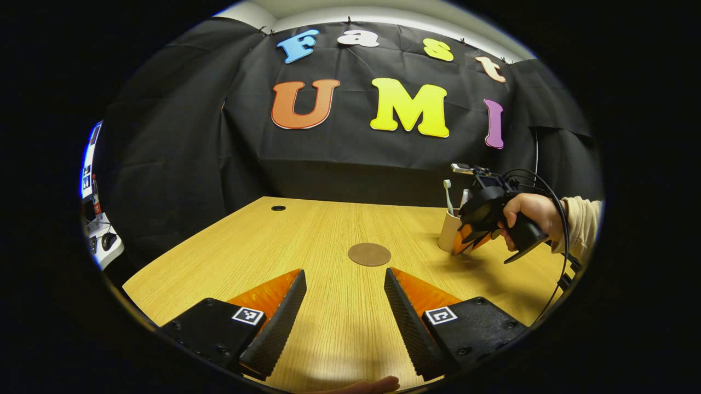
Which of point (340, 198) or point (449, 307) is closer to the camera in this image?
point (449, 307)

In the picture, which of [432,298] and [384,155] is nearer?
[432,298]

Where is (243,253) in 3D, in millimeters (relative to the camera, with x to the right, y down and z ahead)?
(-207, 116, 288)

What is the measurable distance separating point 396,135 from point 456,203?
429 mm

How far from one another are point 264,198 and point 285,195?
89 mm

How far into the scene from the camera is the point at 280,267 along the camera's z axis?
268mm

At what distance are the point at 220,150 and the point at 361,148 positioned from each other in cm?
59.8

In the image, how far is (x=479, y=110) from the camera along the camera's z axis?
21.42 inches

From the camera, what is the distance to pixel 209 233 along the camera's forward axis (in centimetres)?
32.9

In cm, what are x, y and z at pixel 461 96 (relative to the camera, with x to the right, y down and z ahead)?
(54.1, -57.0, 54.8)

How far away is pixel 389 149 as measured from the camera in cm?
62.6

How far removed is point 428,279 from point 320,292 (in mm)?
184

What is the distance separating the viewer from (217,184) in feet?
1.95

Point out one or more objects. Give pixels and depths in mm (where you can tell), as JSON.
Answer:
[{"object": "coaster", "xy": [369, 254], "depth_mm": 336}, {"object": "wooden desktop", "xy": [306, 240], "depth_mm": 374}, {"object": "cup", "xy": [448, 232], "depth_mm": 341}, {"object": "toothbrush", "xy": [448, 195]}]

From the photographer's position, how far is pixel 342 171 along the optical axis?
64.5cm

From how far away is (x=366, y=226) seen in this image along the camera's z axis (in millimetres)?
471

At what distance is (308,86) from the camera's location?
56.2cm

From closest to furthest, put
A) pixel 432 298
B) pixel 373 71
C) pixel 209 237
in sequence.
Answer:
pixel 432 298 < pixel 209 237 < pixel 373 71
